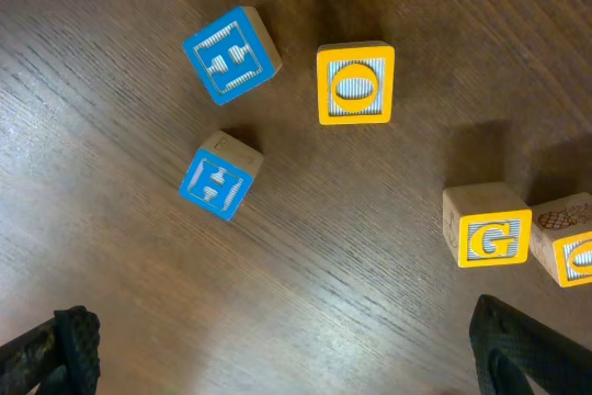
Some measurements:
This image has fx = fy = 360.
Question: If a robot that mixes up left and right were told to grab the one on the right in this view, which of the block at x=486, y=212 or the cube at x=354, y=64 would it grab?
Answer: the cube

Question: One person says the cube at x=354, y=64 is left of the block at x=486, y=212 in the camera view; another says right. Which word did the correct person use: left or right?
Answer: left

